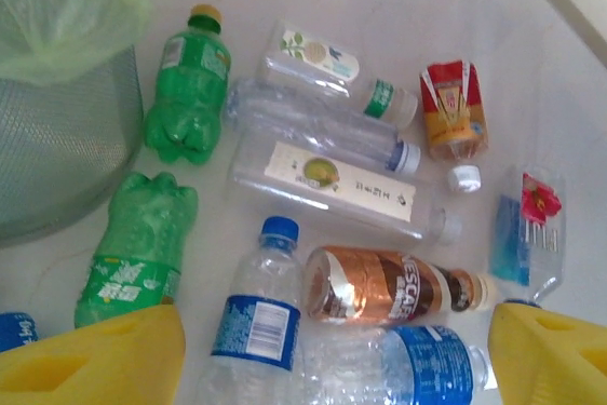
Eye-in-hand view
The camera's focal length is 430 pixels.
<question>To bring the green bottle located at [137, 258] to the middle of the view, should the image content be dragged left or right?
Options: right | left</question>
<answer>right</answer>
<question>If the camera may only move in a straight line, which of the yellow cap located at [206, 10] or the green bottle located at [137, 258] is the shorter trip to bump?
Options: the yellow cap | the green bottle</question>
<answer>the green bottle</answer>
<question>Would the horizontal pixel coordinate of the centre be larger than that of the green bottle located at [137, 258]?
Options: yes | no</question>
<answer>yes</answer>
